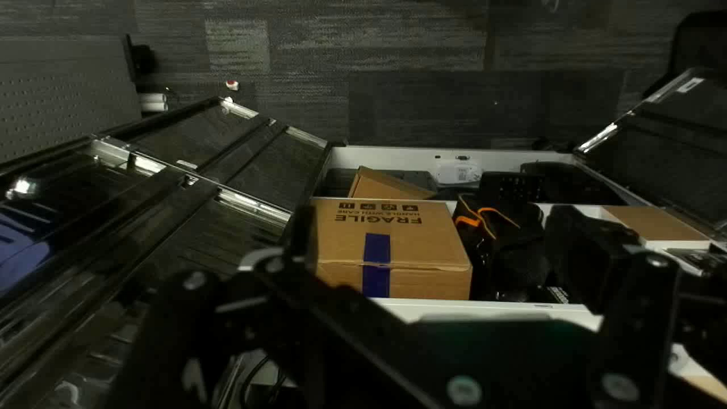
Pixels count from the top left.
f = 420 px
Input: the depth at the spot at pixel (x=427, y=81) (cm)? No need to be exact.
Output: 164 cm
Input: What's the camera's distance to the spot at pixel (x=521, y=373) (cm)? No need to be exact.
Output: 8 cm
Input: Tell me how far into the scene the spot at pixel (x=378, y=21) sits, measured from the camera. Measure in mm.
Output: 1582 mm
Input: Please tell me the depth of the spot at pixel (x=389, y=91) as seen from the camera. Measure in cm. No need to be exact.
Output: 166 cm
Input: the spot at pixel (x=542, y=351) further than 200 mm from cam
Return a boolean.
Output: false
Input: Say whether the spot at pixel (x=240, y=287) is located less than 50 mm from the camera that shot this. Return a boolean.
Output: false
